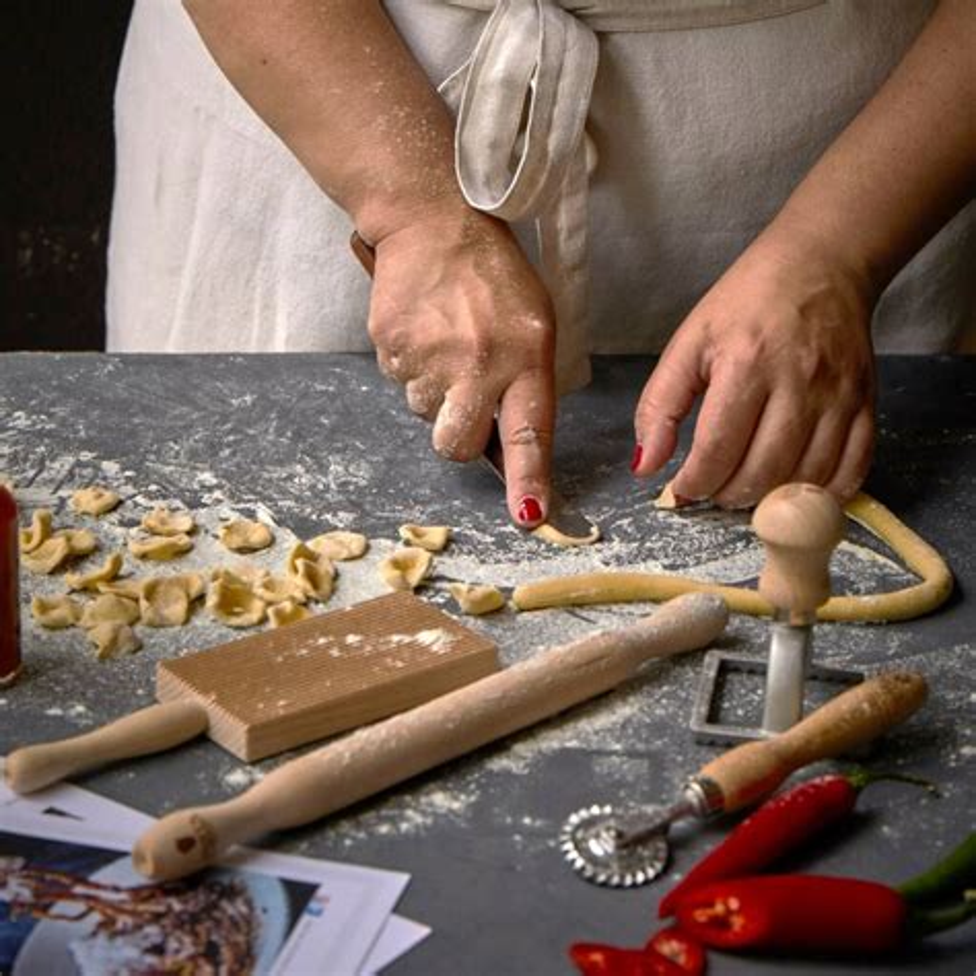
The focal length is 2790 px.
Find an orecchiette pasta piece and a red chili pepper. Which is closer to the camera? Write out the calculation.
Orecchiette pasta piece: at (161, 546), depth ~ 115.4 cm
Red chili pepper: at (779, 828), depth ~ 95.4 cm
Compare the depths: 95.4 < 115.4
Closer to the camera: red chili pepper
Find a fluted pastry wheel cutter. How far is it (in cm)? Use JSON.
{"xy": [734, 779], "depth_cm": 97.4}
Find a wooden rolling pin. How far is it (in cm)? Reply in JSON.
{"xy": [425, 738], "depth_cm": 99.1}
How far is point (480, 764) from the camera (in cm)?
101.0
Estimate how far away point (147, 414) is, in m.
1.297
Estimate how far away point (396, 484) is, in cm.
123.6
